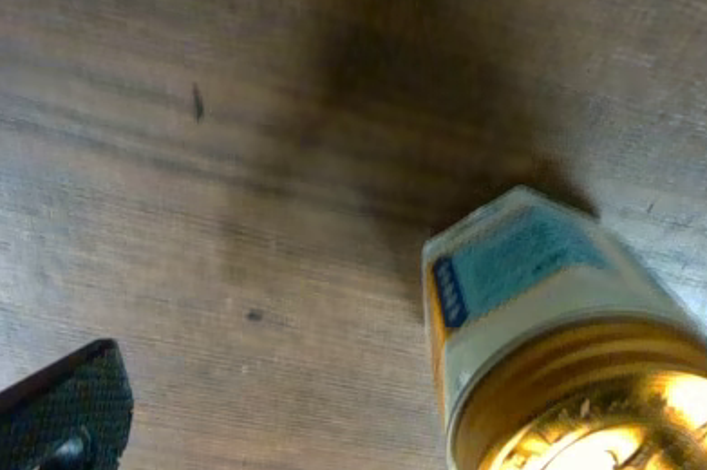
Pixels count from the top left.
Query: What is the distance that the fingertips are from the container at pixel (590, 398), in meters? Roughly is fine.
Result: 0.03
